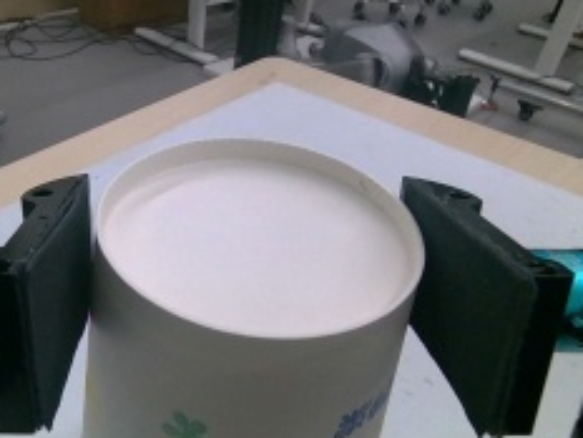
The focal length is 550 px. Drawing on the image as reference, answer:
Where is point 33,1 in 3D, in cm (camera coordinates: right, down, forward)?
(-123.1, -104.8, 243.2)

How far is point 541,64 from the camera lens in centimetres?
254.3

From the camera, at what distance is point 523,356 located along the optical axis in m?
0.080

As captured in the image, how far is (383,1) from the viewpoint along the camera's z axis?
3.211 m

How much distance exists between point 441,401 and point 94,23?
8.417 feet

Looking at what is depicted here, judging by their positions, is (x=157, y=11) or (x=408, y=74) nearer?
(x=408, y=74)

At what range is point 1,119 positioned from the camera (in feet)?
5.118

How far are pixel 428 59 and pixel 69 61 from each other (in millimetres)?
1393

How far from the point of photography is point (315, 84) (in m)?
0.646

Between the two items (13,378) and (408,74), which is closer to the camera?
(13,378)

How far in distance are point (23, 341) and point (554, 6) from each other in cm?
431.1

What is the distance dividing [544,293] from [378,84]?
6.333ft

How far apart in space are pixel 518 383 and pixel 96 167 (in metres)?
0.382

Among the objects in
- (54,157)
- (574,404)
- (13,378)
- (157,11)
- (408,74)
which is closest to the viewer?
(13,378)

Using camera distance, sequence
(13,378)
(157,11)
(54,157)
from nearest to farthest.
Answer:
(13,378)
(54,157)
(157,11)

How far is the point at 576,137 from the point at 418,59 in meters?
0.661

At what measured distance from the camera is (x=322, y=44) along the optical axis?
2.130 m

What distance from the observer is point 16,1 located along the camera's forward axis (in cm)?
236.4

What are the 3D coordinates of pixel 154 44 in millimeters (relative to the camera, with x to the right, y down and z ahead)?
(-605, -773, 2336)

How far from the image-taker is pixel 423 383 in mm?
300

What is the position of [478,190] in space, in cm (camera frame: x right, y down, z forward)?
(14.8, -2.4, 47.2)

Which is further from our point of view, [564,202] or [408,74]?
[408,74]

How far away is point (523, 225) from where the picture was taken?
1.445 feet
